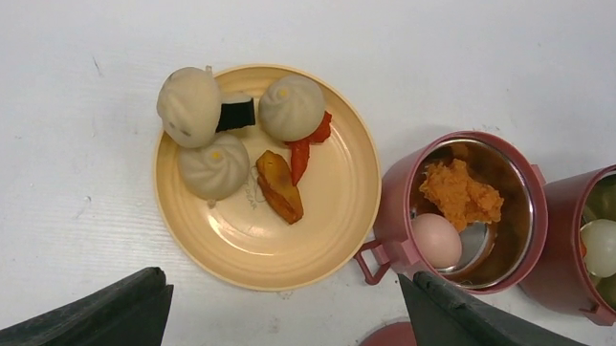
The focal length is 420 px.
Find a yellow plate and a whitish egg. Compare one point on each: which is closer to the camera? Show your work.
Yellow plate: pixel (266, 254), depth ≈ 37.2 cm
Whitish egg: pixel (604, 234), depth ≈ 42.2 cm
Depths: 37.2 < 42.2
Answer: yellow plate
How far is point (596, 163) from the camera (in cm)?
48.3
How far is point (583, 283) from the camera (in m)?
0.347
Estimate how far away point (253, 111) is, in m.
0.343
